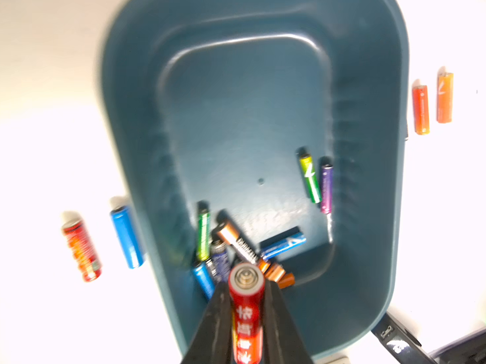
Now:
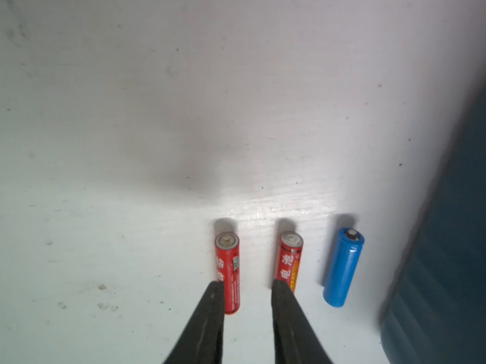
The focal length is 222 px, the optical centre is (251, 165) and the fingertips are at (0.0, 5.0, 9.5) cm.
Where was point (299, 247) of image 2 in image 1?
[76, 225]
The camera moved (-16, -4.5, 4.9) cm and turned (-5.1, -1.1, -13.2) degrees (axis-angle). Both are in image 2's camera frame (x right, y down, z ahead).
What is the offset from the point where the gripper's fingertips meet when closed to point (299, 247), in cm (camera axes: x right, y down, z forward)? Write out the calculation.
In image 1: (76, 225)
Lens distortion: small
With the camera's turn undone = (76, 225) rotated by (5.1, 1.1, 13.2) degrees = (78, 164)
Parallax in x = 78 − 299 = -221 px
Pixels from centre = 78 − 251 = -173 px
Depth = (focal length × move right − pixels from centre × move ahead) ÷ parallax = (222 × (-16) − (-173) × 4.9) ÷ (-221) = (-3552 − (-847.7)) ÷ (-221) = -2704.3 ÷ (-221) = 12.2 cm
Right of the camera ≈ 2.7 cm
Down from the camera ≈ 4.2 cm
Offset = (right, down, depth) − fingertips = (2.7, 4.2, 12.2) − (0.0, 5.0, 9.5) = (2.7, -0.8, 2.7) cm
Would closing now pinch that exact spot? no
